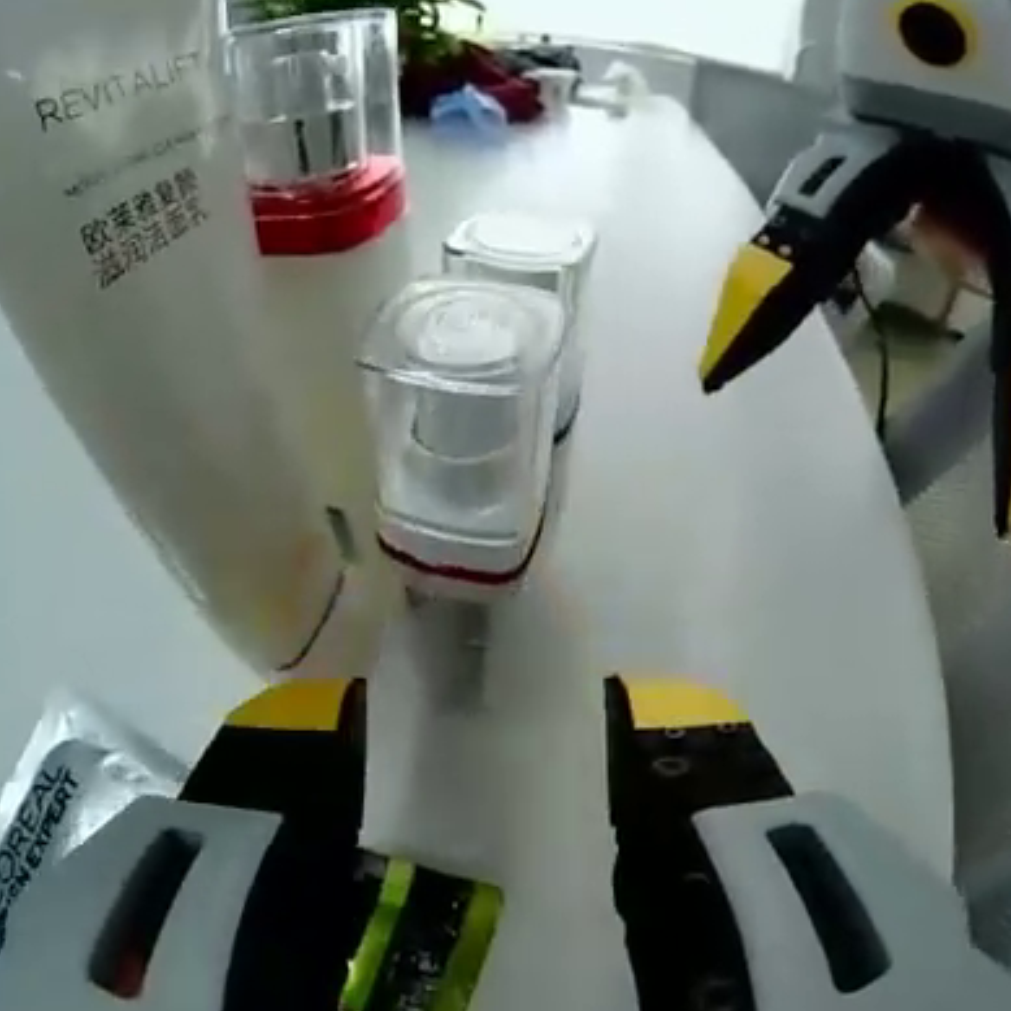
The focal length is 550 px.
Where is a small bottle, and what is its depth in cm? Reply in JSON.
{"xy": [458, 362], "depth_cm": 7.3}
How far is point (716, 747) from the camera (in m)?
0.075
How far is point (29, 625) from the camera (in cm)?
15.7
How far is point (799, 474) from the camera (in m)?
0.221
